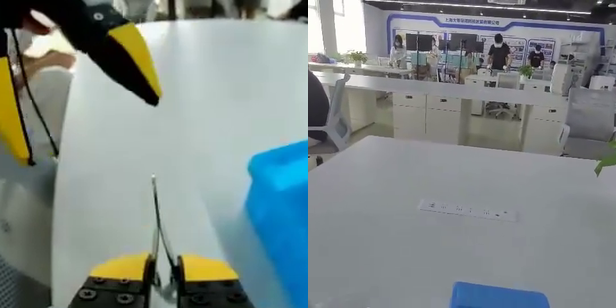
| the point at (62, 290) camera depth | 15.0 cm |
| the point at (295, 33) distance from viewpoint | 55.4 cm |
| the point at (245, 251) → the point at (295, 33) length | 67.3 cm |
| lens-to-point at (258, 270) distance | 15.3 cm |
